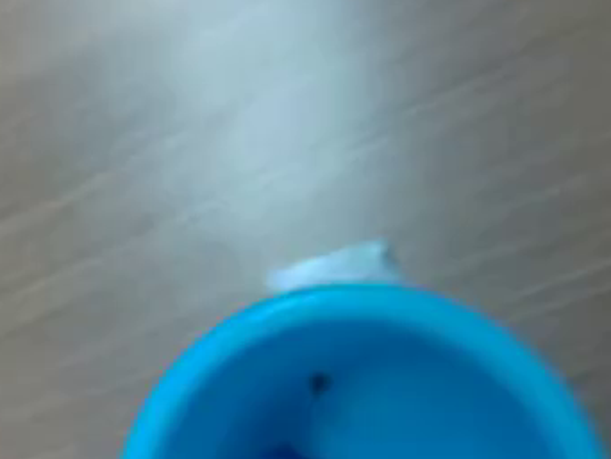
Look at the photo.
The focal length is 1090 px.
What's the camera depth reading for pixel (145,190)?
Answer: Depth: 30.3cm.
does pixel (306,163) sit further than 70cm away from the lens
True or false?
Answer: false
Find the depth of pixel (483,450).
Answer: Maybe 26.8cm.
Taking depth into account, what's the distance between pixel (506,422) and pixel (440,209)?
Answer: Somewhere around 5.8cm.
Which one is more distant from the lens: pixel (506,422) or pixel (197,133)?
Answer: I'd go with pixel (197,133).
